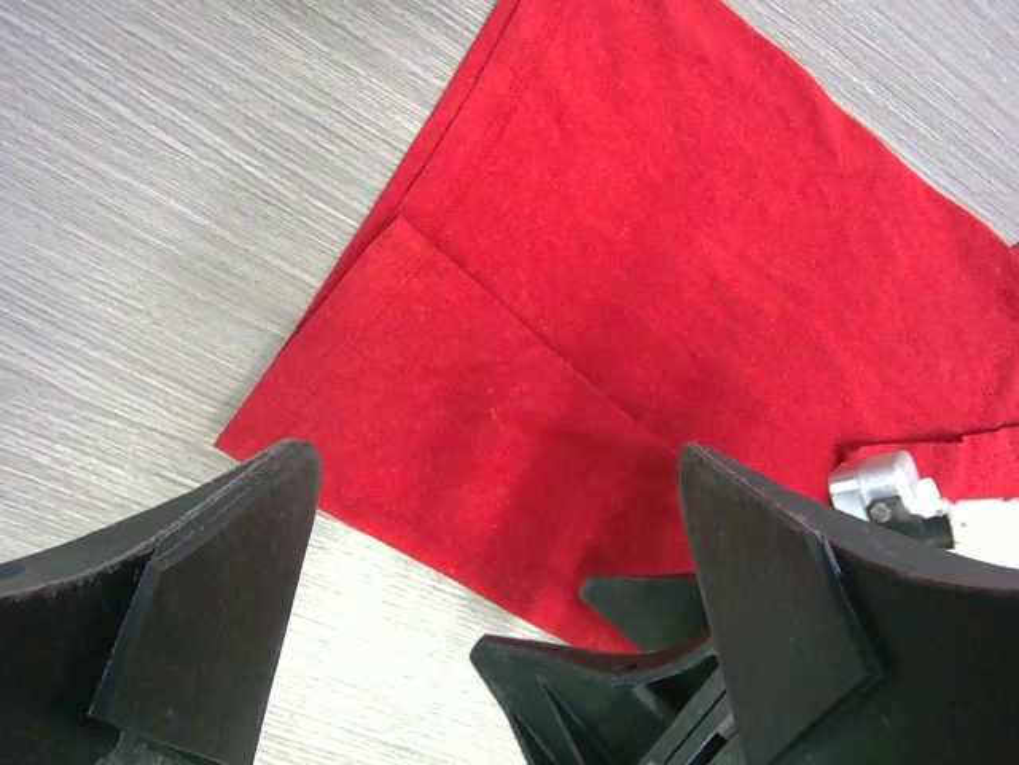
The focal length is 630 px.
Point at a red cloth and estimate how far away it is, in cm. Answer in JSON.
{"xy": [634, 247], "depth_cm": 35.5}
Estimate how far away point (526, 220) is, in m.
0.338
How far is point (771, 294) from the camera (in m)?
0.380
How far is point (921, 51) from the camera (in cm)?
41.1
